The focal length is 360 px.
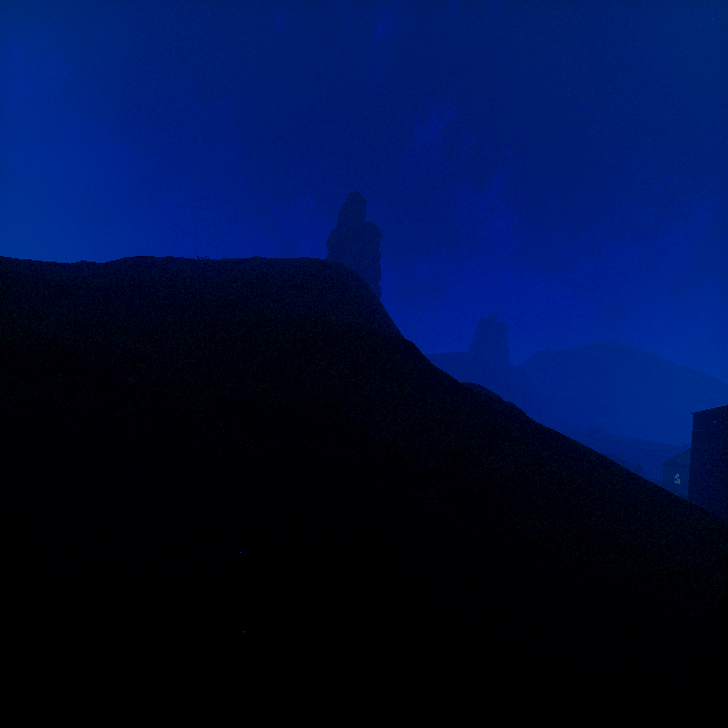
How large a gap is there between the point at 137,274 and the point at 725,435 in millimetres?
58655

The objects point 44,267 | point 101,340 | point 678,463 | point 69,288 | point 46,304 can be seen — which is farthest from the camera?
point 678,463

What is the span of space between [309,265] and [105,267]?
67.7 feet

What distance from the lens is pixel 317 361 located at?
2281 cm

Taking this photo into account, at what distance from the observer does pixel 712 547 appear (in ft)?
56.1

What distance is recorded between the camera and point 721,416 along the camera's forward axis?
1458 inches

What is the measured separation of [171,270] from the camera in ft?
121

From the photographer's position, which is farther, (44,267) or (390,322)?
(390,322)

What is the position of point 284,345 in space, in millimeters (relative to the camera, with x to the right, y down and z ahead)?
(-4995, -1186, 23000)

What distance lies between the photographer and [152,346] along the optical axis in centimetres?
2103

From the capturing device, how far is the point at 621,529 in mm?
17922

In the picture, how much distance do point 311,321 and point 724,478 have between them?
42.0 meters

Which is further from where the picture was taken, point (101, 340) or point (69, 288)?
point (69, 288)

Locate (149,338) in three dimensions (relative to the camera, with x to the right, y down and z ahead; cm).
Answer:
(-1285, -153, 2181)

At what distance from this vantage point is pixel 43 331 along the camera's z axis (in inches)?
738

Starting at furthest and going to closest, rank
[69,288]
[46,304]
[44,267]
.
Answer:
[44,267] → [69,288] → [46,304]

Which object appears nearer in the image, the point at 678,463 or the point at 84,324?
the point at 84,324

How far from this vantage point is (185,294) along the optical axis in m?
30.2

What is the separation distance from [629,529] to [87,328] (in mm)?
31435

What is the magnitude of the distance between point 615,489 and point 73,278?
41613 millimetres

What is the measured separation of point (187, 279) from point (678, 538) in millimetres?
39261

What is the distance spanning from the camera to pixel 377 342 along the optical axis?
27.8 metres

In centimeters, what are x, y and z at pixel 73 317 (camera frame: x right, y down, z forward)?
(-1846, -293, 2312)
